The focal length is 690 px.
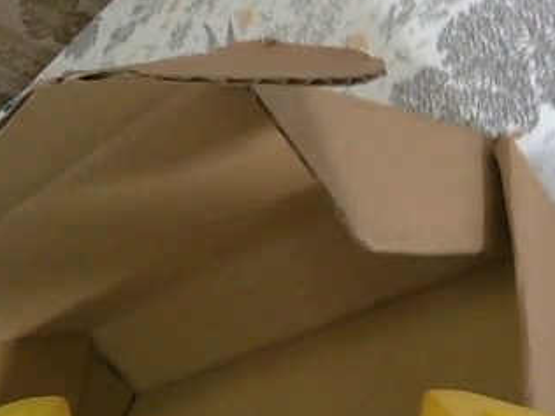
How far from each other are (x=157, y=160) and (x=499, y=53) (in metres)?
0.205

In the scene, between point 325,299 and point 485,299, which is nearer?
point 485,299

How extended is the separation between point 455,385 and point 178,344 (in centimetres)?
15.8

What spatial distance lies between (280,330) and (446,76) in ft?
0.493

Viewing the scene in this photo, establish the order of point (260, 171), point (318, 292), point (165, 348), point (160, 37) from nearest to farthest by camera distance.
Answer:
1. point (260, 171)
2. point (318, 292)
3. point (165, 348)
4. point (160, 37)

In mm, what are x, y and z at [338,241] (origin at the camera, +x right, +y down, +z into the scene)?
(26, 14, 303)

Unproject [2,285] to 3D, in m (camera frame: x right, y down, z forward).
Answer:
(-0.102, 0.029, 0.251)

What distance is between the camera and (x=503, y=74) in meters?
0.319

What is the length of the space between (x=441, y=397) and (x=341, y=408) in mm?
224

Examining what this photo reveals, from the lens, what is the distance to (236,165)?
0.214 metres

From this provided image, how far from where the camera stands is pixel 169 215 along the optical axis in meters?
0.239

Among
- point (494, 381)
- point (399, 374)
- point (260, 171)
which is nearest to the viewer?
point (260, 171)

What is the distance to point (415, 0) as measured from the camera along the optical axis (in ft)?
1.205

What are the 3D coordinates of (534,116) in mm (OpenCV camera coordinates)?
(112, -40, 303)

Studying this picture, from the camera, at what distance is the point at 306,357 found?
1.085 feet

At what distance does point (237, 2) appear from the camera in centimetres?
47.6

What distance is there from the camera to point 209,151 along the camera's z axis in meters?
0.194

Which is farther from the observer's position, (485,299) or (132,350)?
(132,350)

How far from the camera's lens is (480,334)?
0.275 meters

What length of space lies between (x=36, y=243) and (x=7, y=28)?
49.3 cm

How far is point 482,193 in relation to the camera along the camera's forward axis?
229 millimetres

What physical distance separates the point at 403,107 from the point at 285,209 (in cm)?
10.7

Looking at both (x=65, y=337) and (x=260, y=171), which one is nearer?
(x=260, y=171)
